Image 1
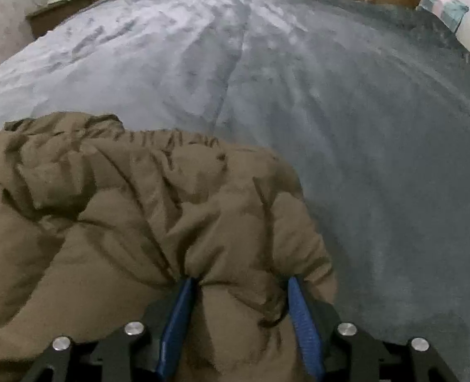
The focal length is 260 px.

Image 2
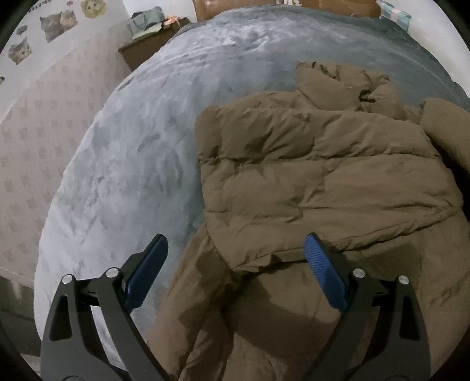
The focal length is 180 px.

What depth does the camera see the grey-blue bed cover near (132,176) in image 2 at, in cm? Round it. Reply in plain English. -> From where the picture was taken, the grey-blue bed cover near (132,176) in image 2 is about 25 cm away.
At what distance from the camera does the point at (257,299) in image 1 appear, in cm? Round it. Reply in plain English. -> The distance from the camera to the point at (257,299) in image 1 is 10 cm.
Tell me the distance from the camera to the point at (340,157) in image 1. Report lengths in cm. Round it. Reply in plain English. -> In camera coordinates, the point at (340,157) in image 1 has a depth of 25 cm.
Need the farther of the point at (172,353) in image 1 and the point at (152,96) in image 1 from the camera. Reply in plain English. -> When the point at (172,353) in image 1 and the point at (152,96) in image 1 are compared by camera distance, the farther is the point at (152,96) in image 1.
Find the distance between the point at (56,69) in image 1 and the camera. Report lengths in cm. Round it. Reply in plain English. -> The estimated depth of the point at (56,69) in image 1 from the camera is 39 cm.
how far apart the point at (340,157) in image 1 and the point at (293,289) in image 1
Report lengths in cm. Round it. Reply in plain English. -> The actual distance between the point at (340,157) in image 1 and the point at (293,289) in image 1 is close to 19 cm.
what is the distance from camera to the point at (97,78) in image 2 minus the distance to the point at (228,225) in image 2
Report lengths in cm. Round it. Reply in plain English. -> Relative to the point at (228,225) in image 2, the point at (97,78) in image 2 is further back by 81 cm.
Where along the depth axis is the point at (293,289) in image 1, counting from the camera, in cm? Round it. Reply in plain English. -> The estimated depth of the point at (293,289) in image 1 from the camera is 11 cm.
